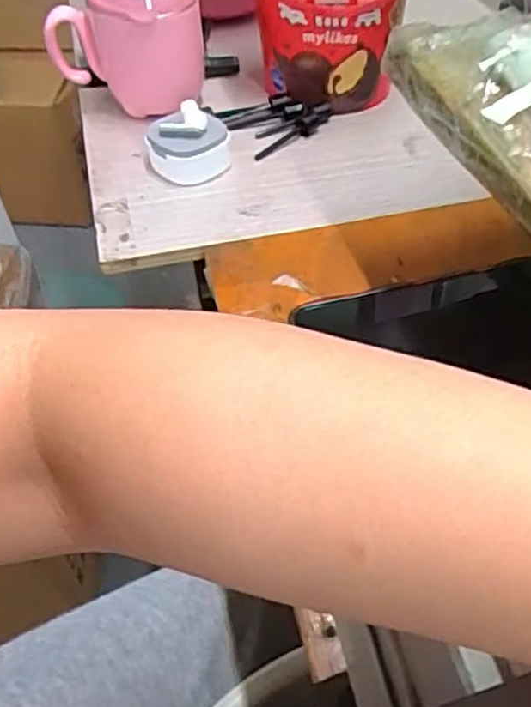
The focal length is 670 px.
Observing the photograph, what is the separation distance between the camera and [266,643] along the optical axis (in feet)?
1.453

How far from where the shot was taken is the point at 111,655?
0.415 m

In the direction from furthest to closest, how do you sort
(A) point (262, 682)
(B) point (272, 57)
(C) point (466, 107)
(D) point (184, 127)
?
(B) point (272, 57)
(D) point (184, 127)
(A) point (262, 682)
(C) point (466, 107)

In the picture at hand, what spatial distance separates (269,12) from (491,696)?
0.489 m

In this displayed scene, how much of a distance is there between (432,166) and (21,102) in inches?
48.02

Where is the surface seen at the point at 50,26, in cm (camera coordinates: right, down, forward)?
(-15.4, -23.9, 51.0)

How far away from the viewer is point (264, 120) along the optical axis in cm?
53.2

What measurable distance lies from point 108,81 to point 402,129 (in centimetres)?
23.5

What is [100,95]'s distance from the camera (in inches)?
22.79

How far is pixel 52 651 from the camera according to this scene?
0.417m

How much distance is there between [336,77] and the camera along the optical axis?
52.1cm

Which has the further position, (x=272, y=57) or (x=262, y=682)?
(x=272, y=57)

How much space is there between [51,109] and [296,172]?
1.140m

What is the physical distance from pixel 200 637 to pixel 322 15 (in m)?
0.437

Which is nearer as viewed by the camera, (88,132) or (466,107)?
(466,107)

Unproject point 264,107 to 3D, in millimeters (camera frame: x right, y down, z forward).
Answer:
(1, -198, 544)

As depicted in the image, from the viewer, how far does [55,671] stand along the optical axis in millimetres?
404

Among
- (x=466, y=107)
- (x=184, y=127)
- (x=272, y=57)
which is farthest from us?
(x=272, y=57)

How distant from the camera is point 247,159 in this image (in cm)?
51.2

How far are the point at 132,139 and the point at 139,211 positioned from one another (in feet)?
0.248

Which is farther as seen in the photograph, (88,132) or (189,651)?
(88,132)

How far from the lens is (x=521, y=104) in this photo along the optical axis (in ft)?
0.886

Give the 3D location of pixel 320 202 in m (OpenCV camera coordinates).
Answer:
(0.040, -0.105, 0.469)
